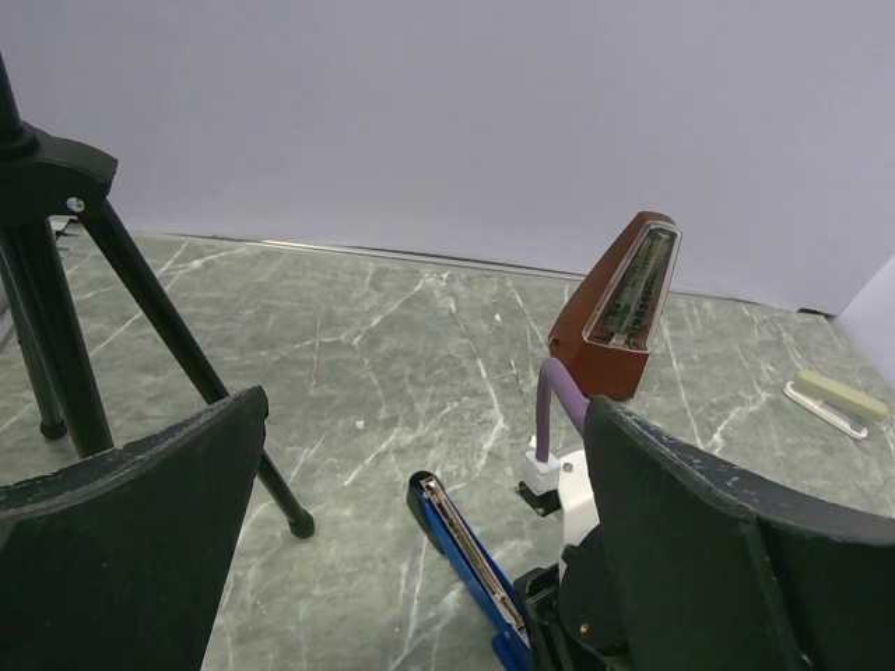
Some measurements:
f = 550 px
[request] my fingertips and the tripod at (51, 175): how far apart?
[reply] 16.6 centimeters
